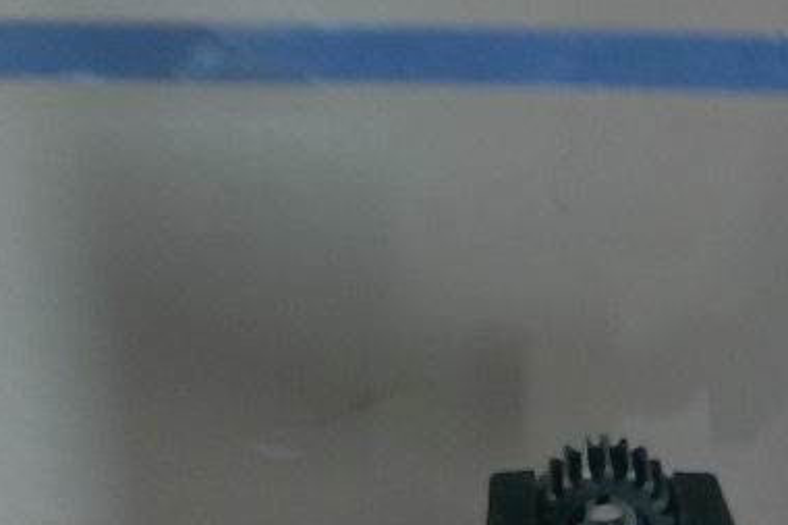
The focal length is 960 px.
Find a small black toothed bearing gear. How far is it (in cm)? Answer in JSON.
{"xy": [608, 499], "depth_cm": 14.8}
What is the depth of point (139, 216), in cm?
19.4
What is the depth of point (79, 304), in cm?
19.7
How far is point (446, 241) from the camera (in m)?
0.195
